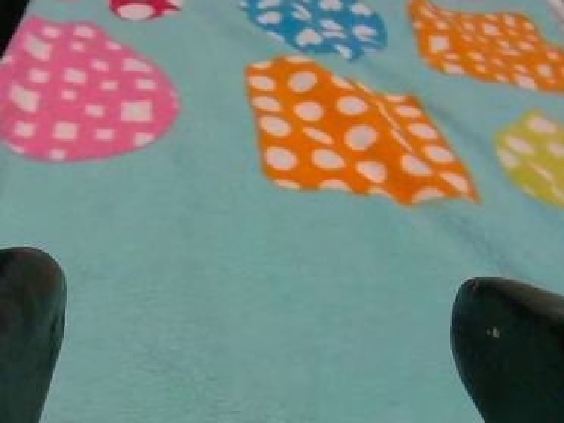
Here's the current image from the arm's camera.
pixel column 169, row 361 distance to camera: 0.23 meters
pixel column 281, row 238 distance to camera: 0.29 meters
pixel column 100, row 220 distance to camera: 0.27 meters
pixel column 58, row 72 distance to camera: 0.35 meters
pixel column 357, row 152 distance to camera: 0.37 meters
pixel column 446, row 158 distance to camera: 0.39 meters
